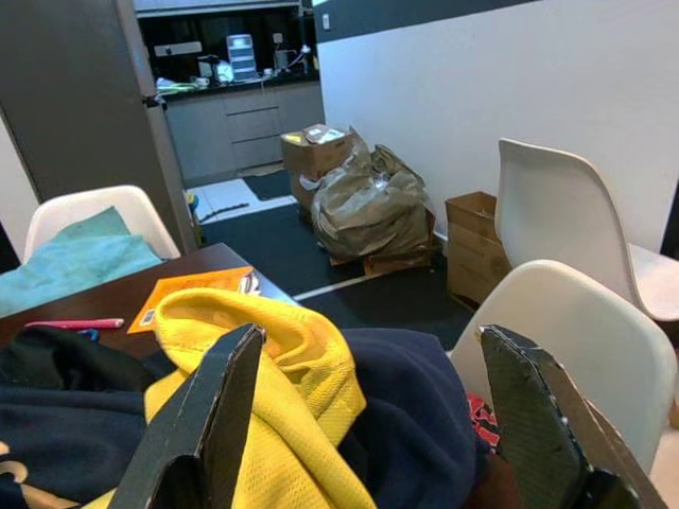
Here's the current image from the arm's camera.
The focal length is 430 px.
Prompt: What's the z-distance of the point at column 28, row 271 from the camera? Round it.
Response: About 32 inches.

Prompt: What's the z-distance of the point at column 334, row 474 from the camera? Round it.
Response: About 6 inches.

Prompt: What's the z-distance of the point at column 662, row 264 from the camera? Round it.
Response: About 42 inches.

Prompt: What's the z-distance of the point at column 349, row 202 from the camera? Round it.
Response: About 67 inches.

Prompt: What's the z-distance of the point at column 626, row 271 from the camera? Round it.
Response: About 32 inches.

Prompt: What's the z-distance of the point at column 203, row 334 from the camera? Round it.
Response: About 8 inches.

